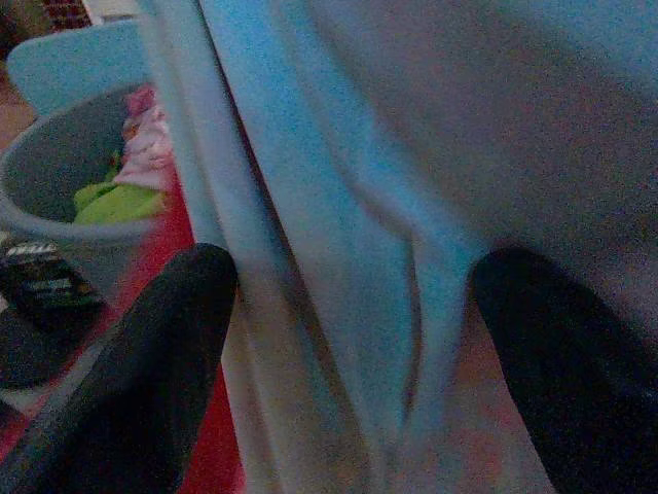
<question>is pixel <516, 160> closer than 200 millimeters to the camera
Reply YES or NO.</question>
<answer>YES</answer>
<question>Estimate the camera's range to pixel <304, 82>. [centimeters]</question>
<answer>9.1 centimeters</answer>
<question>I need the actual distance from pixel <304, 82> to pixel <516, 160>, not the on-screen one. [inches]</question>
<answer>1.8 inches</answer>
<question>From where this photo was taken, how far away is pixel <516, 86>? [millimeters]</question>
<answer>70 millimeters</answer>
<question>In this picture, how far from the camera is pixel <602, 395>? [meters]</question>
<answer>0.059 meters</answer>
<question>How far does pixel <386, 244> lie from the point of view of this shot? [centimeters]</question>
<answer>9.6 centimeters</answer>
